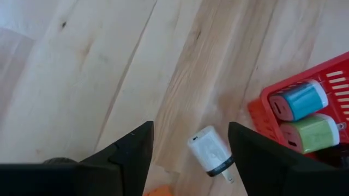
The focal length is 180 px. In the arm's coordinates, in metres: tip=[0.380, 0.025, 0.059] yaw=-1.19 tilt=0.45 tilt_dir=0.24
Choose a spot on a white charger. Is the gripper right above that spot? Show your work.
White charger: pixel (210, 149)
Spot straight below the gripper: (179, 122)
Gap right in the picture ~ 0.024 m
Gap up in the picture ~ -0.021 m
Picture right, in the arm's axes = (cos(yaw), sin(yaw)) = (cos(-1.19), sin(-1.19)) = (0.372, -0.928)
Picture up, in the arm's axes = (-sin(yaw), cos(yaw)) = (0.928, 0.372)
Move = gap right * picture right + gap up * picture up = 0.024 * (0.372, -0.928) + (-0.021) * (0.928, 0.372) = (-0.011, -0.030) m
Target = tip + move = (0.380, 0.025) + (-0.011, -0.030) = (0.369, -0.005) m
Distance to move = sqrt((-0.011)**2 + (-0.030)**2) = 0.032 m
Lined up (within 0.02 m)? 0.032 >= 0.02, so no
